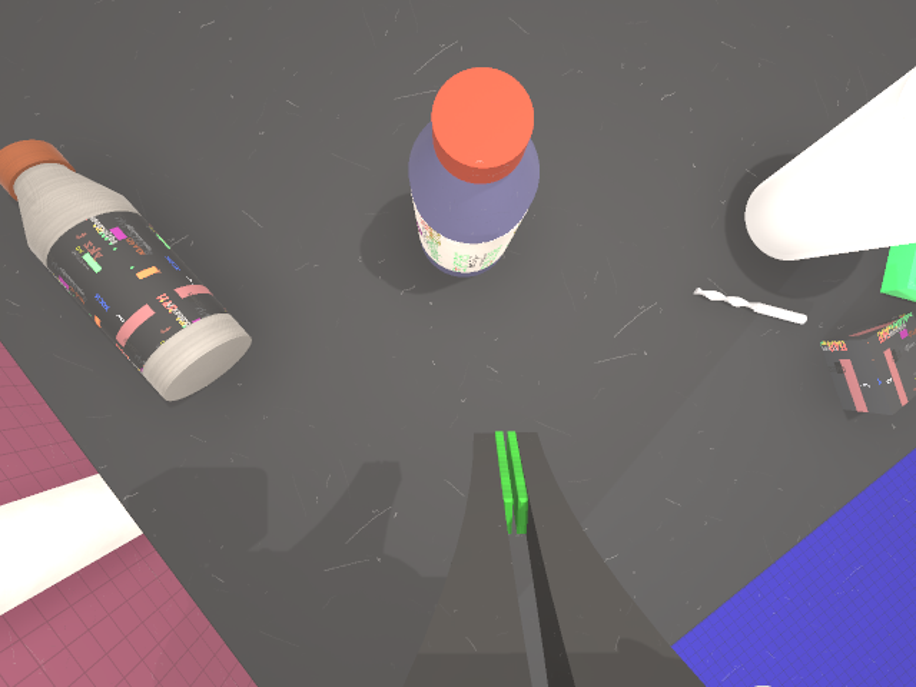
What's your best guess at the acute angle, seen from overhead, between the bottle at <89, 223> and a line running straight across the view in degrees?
48
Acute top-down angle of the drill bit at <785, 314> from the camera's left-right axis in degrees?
15
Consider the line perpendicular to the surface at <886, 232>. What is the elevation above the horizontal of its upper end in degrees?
6
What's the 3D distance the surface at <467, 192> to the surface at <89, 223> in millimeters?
180
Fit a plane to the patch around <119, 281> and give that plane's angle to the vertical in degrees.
80
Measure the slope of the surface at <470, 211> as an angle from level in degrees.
66
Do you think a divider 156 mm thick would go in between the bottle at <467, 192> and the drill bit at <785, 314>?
No
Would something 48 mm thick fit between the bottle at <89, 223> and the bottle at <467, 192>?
Yes
